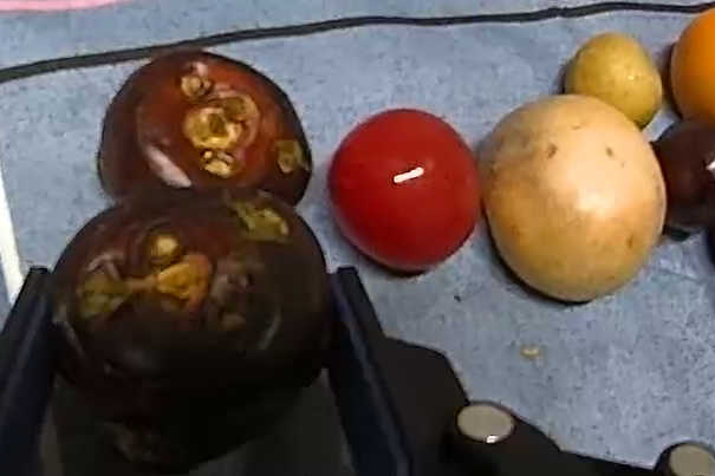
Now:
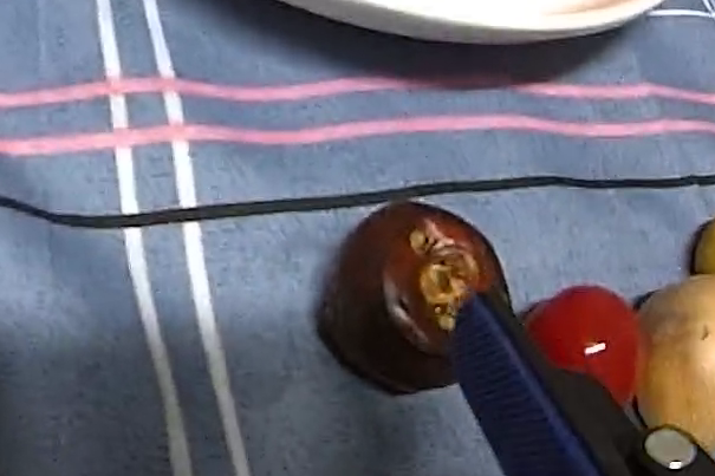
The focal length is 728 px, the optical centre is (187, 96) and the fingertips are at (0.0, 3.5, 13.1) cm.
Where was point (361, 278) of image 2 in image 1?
[126, 127]
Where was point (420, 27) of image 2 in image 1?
out of view
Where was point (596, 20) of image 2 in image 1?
out of view
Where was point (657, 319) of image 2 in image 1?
[497, 143]
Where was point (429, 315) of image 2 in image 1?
[196, 160]
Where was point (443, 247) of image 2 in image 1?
[221, 90]
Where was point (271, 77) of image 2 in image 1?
out of view
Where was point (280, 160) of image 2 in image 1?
[66, 23]
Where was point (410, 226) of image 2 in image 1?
[181, 72]
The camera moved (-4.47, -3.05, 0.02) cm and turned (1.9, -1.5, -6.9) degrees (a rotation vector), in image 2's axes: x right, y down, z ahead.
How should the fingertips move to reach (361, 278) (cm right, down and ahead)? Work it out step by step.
Match in image 1: (126, 127)
Lens distortion: small
Corrected for the turn = (126, 127) rotated by (-1.9, 1.5, 6.9) degrees = (140, 145)
Parallax in x = 140 - 361 = -221 px
Pixels from centre = 140 - 187 = -47 px
Depth = (focal length × move right - pixels from centre × move ahead) / parallax = (728 × (-4.47) - (-47) × 0.02) / (-221) = (-3254.16 - (-0.94)) / (-221) = -3253.22 / (-221) = 14.7 cm
Right of the camera ≈ 3.7 cm
Down from the camera ≈ 3.8 cm
From the fingertips = (right, down, depth) - fingertips = (3.7, 3.8, 14.7) - (0.0, 3.5, 13.1) = (3.7, 0.3, 1.6) cm
Would closing now pinch that exact spot? maybe
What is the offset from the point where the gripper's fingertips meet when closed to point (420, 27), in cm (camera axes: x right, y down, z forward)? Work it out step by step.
Match in image 1: out of view, so can't triangulate
Estimated depth ≈ 16.9 cm
Right of the camera ≈ 5.6 cm
Down from the camera ≈ -1.7 cm
From the fingertips = (right, down, depth) - fingertips = (5.6, -1.7, 16.9) - (0.0, 3.5, 13.1) = (5.6, -5.2, 3.8) cm
Would closing now pinch that exact spot? no
